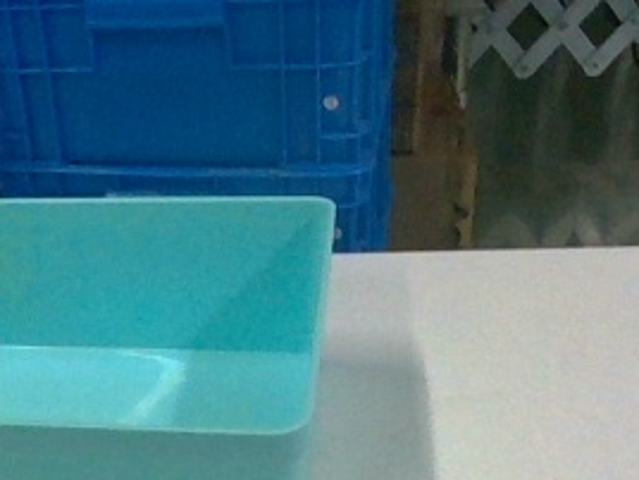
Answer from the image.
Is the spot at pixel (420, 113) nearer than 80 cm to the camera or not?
No
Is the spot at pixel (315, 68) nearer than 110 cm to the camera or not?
Yes
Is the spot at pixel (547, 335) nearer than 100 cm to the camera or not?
Yes
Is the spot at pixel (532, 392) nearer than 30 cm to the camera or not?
No
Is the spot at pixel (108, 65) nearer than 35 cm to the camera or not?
No
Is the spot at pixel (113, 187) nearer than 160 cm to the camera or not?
Yes
